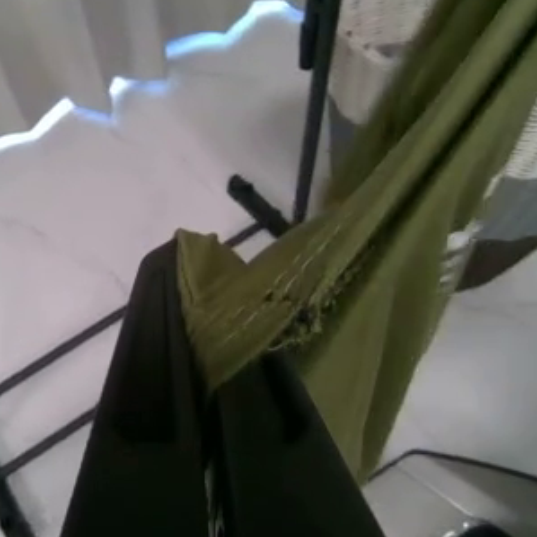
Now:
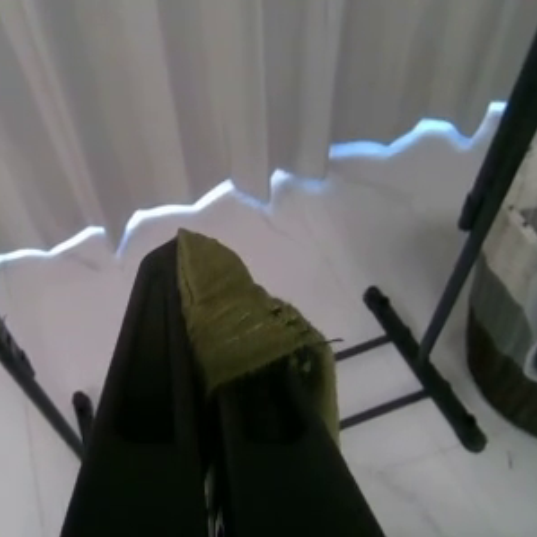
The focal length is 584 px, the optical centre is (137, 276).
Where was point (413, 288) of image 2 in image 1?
[276, 170]
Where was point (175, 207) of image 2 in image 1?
[12, 137]
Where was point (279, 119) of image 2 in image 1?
[101, 14]
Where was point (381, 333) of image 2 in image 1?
[251, 221]
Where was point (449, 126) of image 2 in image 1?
[284, 4]
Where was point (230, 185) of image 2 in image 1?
[69, 103]
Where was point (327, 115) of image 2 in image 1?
[152, 8]
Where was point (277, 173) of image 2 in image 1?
[117, 81]
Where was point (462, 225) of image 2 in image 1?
[302, 65]
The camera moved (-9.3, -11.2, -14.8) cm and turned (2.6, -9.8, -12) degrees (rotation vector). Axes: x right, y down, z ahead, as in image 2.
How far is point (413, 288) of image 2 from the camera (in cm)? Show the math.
In image 1: (276, 170)
Lens distortion: small
Corrected for the turn = (276, 170) rotated by (-2.6, 9.8, 12) degrees = (403, 235)
Parallax in y = 235 − 288 = -53 px
Pixels from centre = 235 − 276 = -41 px
Depth = (focal length × move down − pixels from centre × move ahead) / parallax = (584 × (-11.2) − (-41) × (-14.8)) / (-53) = (-6540.8 − 606.8) / (-53) = -7147.6 / (-53) = 134.9 cm
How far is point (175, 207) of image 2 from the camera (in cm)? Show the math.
In image 1: (12, 137)
Lens distortion: small
Corrected for the turn = (12, 137) rotated by (-2.6, 9.8, 12) degrees = (142, 155)
Parallax in y = 155 − 207 = -52 px
Pixels from centre = 155 − 276 = -121 px
Depth = (focal length × move down − pixels from centre × move ahead) / parallax = (584 × (-11.2) − (-121) × (-14.8)) / (-52) = (-6540.8 − 1790.8) / (-52) = -8331.6 / (-52) = 160.2 cm
